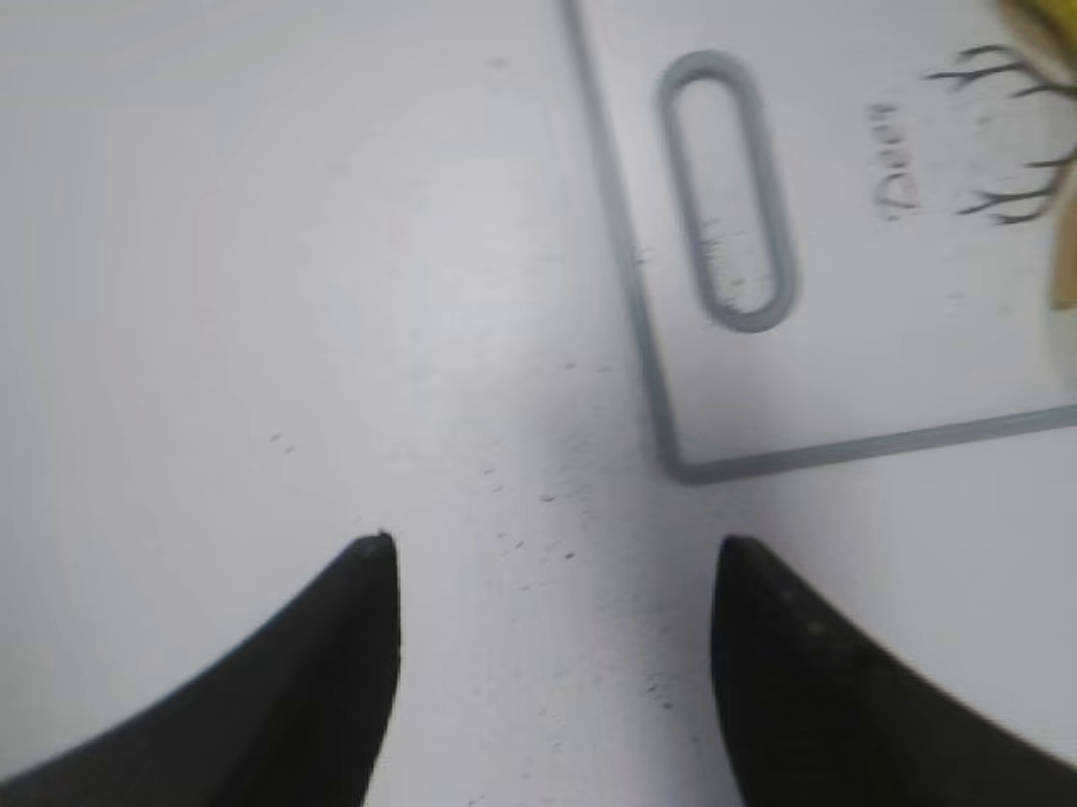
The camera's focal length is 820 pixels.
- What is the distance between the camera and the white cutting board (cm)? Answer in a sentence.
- The depth is 32.3 centimeters.
